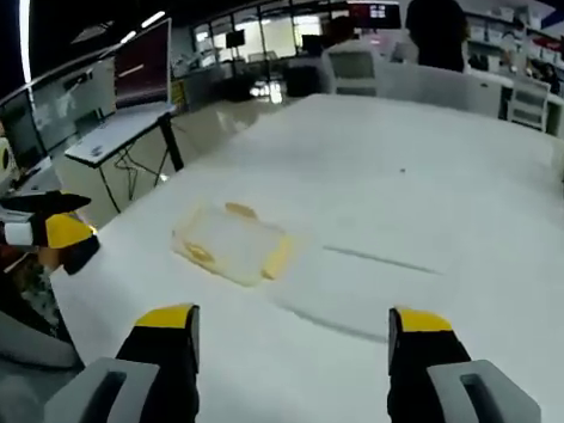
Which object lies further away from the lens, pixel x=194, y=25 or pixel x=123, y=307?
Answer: Pixel x=194, y=25
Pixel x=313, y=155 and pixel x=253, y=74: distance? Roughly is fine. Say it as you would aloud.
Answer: Five thousand forty millimetres
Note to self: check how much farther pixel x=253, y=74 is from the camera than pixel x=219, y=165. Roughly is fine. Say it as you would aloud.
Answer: Four thousand one hundred forty-seven millimetres
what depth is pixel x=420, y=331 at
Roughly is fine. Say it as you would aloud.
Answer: Eighty millimetres
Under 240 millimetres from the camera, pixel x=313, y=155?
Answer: No
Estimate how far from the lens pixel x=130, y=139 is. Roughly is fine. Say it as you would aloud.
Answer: Four hundred eighty-two millimetres
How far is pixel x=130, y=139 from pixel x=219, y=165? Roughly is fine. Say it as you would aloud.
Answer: Two hundred twenty-six millimetres
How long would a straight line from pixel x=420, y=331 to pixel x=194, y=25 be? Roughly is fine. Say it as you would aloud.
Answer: Six thousand eight hundred thirty-one millimetres
